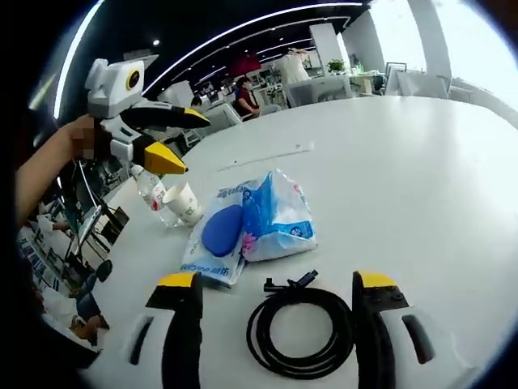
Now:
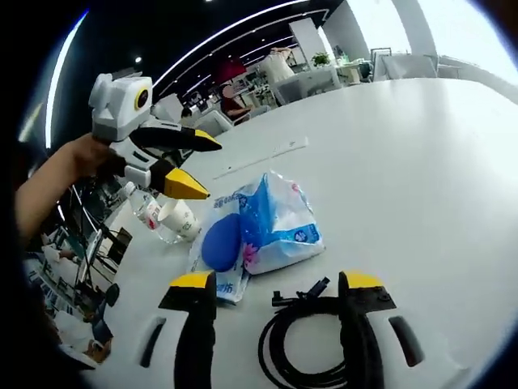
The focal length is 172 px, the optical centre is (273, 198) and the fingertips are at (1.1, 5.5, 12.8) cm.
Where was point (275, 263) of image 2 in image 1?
[270, 253]
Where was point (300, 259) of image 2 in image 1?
[294, 252]
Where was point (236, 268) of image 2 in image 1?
[234, 254]
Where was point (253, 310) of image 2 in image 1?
[246, 294]
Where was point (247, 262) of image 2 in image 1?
[245, 249]
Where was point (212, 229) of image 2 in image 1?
[214, 217]
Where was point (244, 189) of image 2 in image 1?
[248, 183]
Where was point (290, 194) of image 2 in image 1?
[292, 193]
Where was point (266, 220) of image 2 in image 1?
[267, 213]
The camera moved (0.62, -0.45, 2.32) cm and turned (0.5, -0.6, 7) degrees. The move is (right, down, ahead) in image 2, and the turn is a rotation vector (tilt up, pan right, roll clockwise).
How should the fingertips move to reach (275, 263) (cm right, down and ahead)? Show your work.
Same point in image 1: (270, 253)
Lens distortion: small
Without the rotation = (270, 253) rotated by (-0.5, 0.6, -7) degrees = (279, 255)
Shift in y = 255 - 263 = -8 px, too small to triangulate
Depth ≈ 19.9 cm
Right of the camera ≈ 0.2 cm
Down from the camera ≈ 7.9 cm
Offset = (right, down, depth) - fingertips = (0.2, 7.9, 19.9) - (1.1, 5.5, 12.8) = (-0.9, 2.4, 7.1) cm
Is that point where the fingertips would close? no
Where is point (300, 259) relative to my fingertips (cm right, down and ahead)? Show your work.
Same point in image 1: (294, 252)
Lens distortion: small
Without the rotation = (294, 252) rotated by (-0.5, 0.6, -7) degrees = (302, 251)
Shift in y = 251 - 259 = -8 px, too small to triangulate
Depth ≈ 20.0 cm
Right of the camera ≈ 3.3 cm
Down from the camera ≈ 7.6 cm
Offset = (right, down, depth) - fingertips = (3.3, 7.6, 20.0) - (1.1, 5.5, 12.8) = (2.2, 2.1, 7.2) cm
Is that point where the fingertips would close? no
